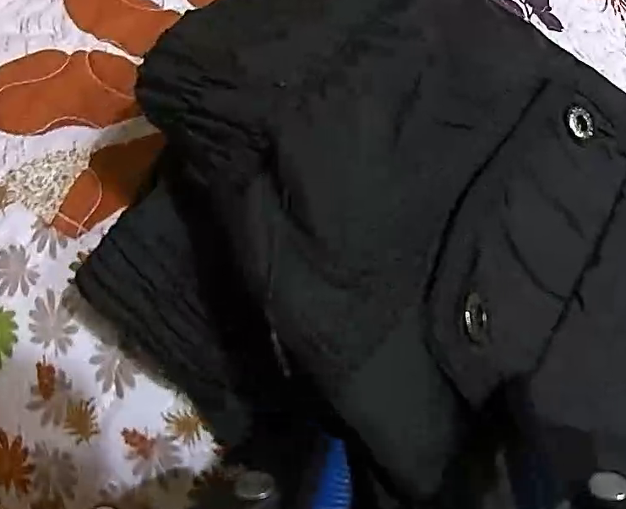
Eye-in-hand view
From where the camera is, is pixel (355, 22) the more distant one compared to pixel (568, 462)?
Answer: yes
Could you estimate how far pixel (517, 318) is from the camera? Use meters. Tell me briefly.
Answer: Relative to the camera, pixel (517, 318) sits at a depth of 0.116 m.
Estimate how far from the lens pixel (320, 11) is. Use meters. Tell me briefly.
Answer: Looking through the camera, pixel (320, 11) is about 0.130 m away.
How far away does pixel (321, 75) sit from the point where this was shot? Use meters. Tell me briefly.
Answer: The range from the camera to pixel (321, 75) is 0.120 m.
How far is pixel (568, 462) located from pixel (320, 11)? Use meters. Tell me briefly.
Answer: In the real scene, pixel (568, 462) and pixel (320, 11) are separated by 0.123 m, point to point.
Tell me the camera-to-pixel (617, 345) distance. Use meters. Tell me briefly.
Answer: Along the camera's viewing axis, pixel (617, 345) is 0.122 m out.
